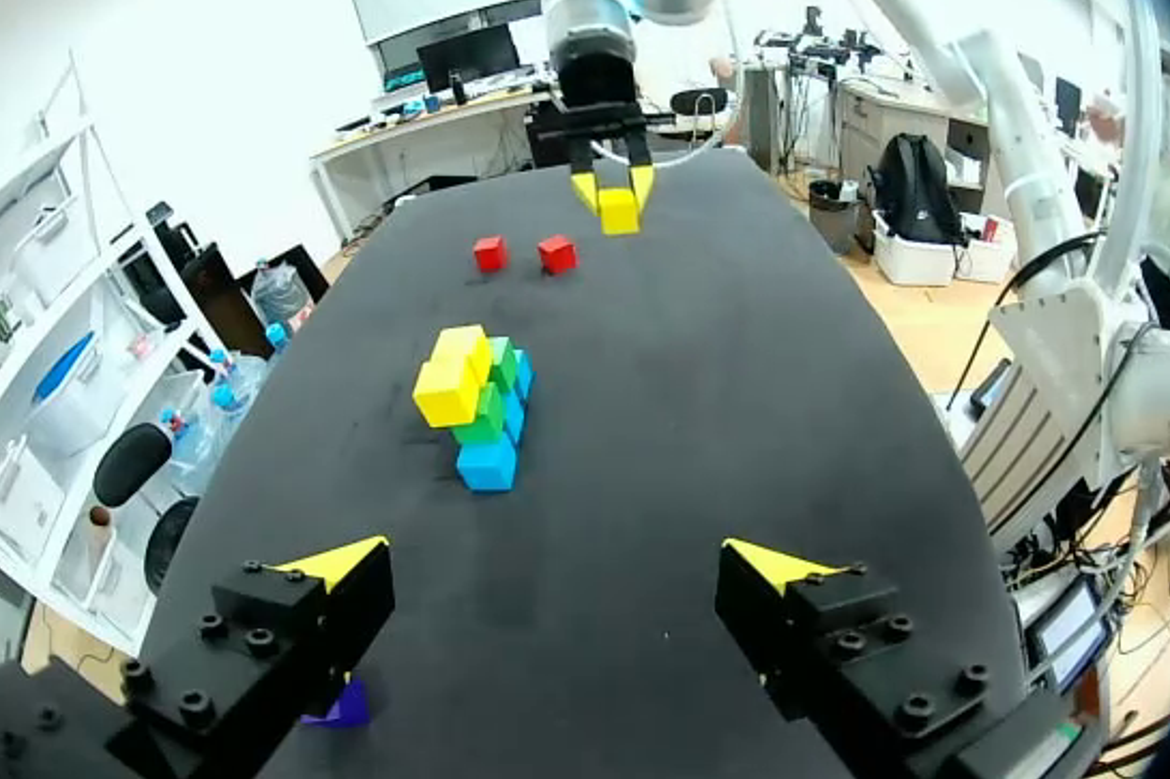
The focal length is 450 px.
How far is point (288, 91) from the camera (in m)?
2.072
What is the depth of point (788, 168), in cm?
229.4
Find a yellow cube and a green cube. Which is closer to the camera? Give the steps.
Yellow cube: at (449, 391), depth ≈ 26.2 cm
Green cube: at (486, 430), depth ≈ 29.1 cm
Comparison: 26.2 < 29.1
Closer to the camera: yellow cube
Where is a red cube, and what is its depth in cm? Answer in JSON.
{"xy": [492, 254], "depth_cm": 52.4}
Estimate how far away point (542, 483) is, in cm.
30.7
